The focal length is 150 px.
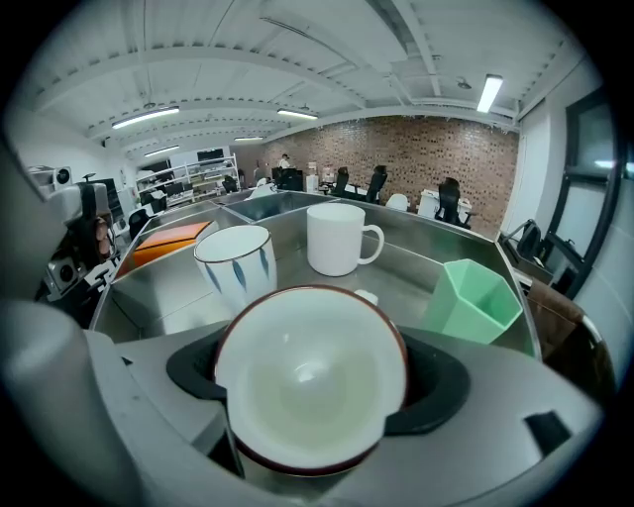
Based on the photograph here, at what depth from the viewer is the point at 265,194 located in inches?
18.18

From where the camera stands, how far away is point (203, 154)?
4.38 m

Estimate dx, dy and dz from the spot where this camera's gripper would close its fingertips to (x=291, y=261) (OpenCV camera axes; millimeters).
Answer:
(-35, -37, 177)

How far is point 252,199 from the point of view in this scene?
1.364 feet

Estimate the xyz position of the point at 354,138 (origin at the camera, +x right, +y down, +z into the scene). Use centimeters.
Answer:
(107.4, -307.8, 332.1)

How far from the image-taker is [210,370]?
6.7 centimetres

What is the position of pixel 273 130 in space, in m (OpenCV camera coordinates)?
(-1.540, -4.778, 4.702)

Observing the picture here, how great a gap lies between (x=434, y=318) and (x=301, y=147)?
19.341 feet

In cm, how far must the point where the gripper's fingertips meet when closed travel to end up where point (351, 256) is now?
14.1

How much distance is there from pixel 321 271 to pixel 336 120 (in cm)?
490.1

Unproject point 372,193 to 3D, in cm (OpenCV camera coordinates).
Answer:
(114.1, -115.9, 265.5)

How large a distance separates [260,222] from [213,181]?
6.68 meters

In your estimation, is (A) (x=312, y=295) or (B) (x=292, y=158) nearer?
(A) (x=312, y=295)

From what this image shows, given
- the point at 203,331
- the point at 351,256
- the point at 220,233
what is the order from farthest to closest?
1. the point at 351,256
2. the point at 220,233
3. the point at 203,331

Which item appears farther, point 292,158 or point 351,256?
point 292,158

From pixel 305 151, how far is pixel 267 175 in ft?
8.28

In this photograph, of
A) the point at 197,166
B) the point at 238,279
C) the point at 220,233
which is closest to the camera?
the point at 238,279

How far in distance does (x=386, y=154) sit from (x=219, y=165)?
601.3 cm

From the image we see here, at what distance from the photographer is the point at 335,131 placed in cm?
354.6

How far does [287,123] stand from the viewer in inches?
165.50

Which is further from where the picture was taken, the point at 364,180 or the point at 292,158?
the point at 292,158

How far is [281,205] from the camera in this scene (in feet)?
1.62

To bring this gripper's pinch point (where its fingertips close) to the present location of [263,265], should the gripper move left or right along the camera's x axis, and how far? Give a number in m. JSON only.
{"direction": "left", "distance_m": 0.041}

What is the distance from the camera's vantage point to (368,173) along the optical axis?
356.1 cm

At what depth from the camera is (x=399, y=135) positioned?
2.58 metres

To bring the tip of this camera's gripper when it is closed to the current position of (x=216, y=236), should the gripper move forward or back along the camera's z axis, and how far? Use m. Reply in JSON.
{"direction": "forward", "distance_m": 0.045}

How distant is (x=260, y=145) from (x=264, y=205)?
7.07 meters
